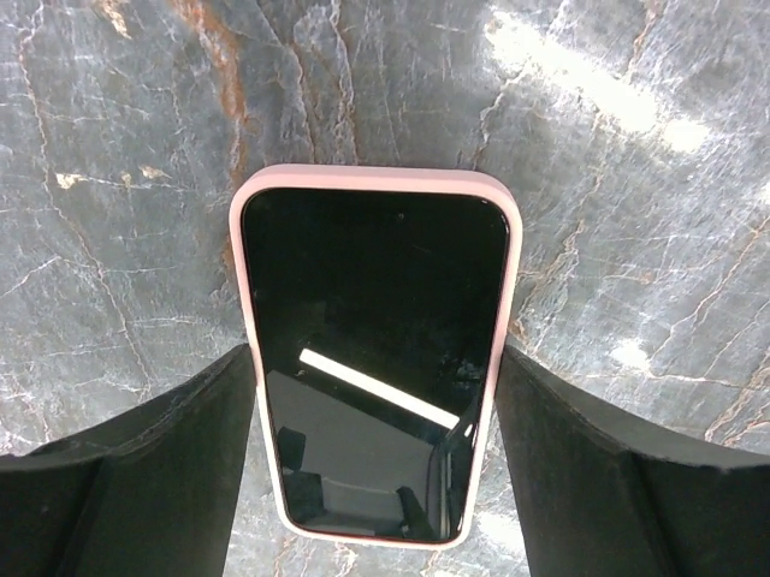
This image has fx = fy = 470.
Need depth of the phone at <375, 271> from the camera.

Somewhere near 0.13m.

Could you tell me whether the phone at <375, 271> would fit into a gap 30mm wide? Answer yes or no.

no

